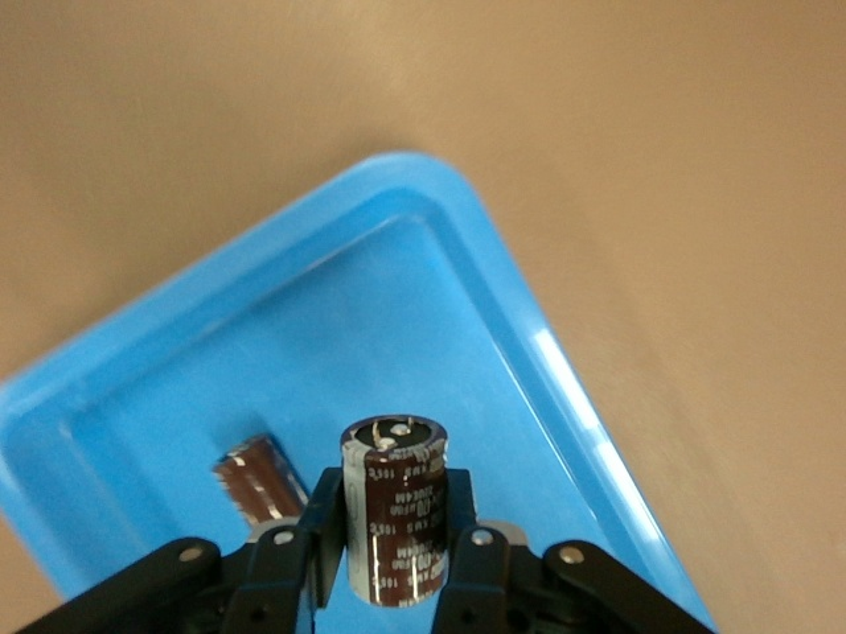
Find the true width of the brown capacitor. Measure in millimetres. A rough figure will do.
=> 27 millimetres
How far is the brown capacitor at x=397, y=482 away from the blue tray at x=529, y=332, in millimetres? A rough figure will do.
=> 104 millimetres
If you measured the brown capacitor with a tape, what would you get along its longest side, in millimetres? A rough figure will do.
=> 51 millimetres
